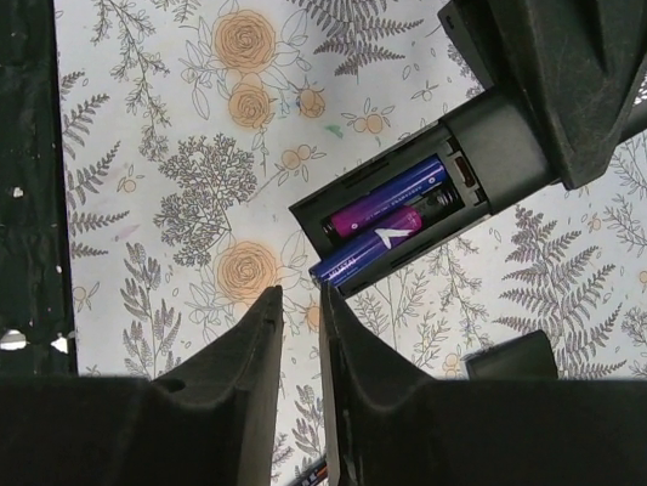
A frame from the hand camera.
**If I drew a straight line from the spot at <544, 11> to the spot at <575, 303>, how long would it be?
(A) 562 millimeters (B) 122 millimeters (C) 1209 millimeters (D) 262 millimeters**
(D) 262 millimeters

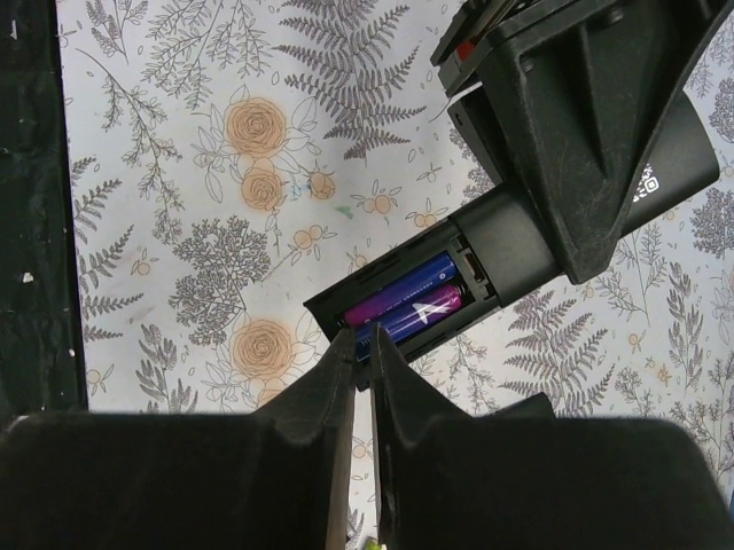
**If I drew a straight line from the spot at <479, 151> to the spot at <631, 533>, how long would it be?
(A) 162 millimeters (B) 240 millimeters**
(A) 162 millimeters

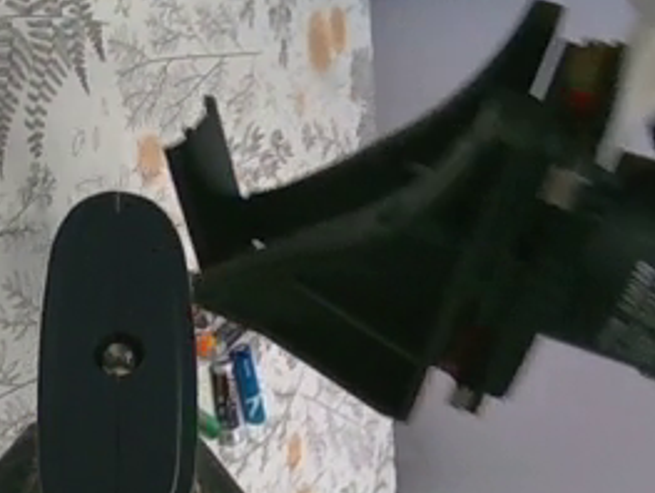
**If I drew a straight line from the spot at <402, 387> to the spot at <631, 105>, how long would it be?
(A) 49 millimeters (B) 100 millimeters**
(B) 100 millimeters

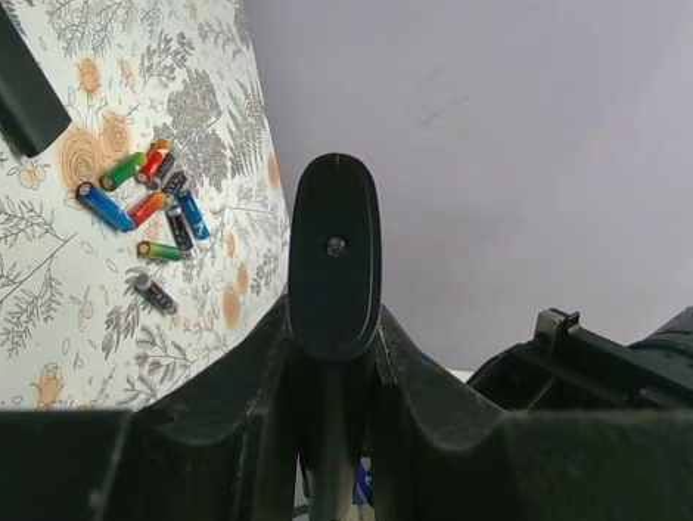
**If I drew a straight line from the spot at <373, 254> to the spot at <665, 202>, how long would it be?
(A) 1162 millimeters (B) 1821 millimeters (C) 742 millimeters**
(C) 742 millimeters

